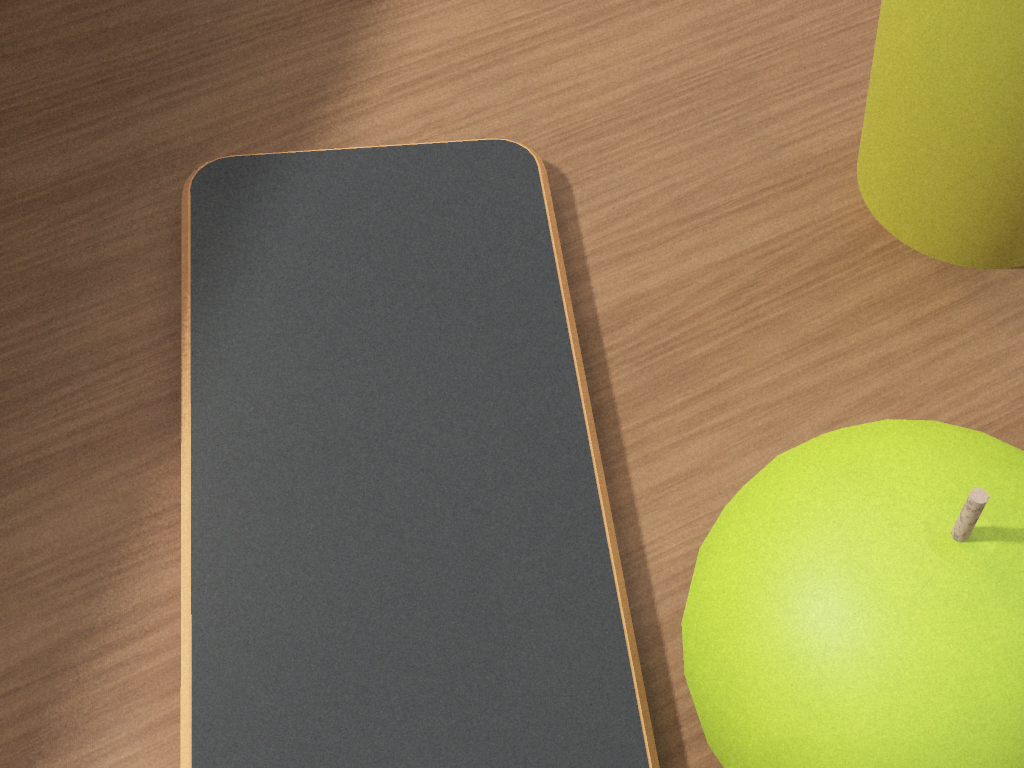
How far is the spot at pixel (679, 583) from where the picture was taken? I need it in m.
0.285
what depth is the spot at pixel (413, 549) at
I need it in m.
0.278
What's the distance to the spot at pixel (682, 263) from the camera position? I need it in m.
0.331
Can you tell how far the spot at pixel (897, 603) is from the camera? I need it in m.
0.213
